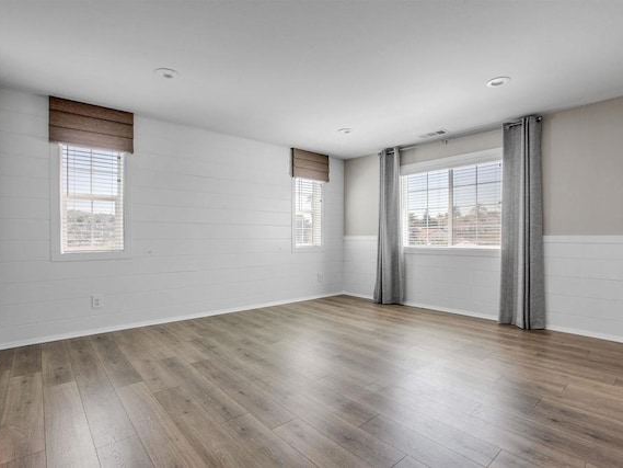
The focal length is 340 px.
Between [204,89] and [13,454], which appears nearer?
[13,454]

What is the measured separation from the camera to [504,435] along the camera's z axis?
1943mm

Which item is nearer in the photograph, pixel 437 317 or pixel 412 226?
pixel 437 317

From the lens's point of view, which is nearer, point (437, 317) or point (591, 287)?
point (591, 287)

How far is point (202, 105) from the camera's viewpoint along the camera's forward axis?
3894mm

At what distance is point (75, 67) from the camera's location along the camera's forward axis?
9.87 feet

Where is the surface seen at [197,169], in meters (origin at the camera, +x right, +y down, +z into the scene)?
(-1.57, -0.89, 4.70)

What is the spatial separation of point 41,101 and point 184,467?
3896 millimetres

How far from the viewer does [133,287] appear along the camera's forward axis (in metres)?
4.15

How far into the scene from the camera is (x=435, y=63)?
2944 mm

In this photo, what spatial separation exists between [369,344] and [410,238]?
263 cm

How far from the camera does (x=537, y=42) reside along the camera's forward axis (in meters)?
2.62

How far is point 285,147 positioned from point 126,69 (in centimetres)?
293

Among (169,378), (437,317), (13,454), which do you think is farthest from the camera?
(437,317)

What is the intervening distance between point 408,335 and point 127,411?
2824 mm

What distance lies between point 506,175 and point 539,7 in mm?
2575

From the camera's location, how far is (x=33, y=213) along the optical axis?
352cm

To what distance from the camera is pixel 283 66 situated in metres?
3.00

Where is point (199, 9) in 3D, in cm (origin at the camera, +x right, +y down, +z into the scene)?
(-74, -148, 226)

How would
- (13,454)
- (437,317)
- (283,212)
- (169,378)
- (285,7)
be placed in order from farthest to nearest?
1. (283,212)
2. (437,317)
3. (169,378)
4. (285,7)
5. (13,454)

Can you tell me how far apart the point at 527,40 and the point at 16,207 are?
482cm

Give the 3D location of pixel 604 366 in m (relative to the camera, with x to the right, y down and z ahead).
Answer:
(2.53, 1.14, 2.98)

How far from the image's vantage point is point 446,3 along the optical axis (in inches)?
86.4
